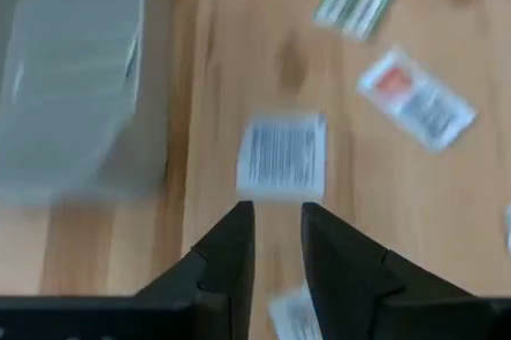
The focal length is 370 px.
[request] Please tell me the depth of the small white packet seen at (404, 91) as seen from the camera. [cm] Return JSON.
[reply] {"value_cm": 21.9}
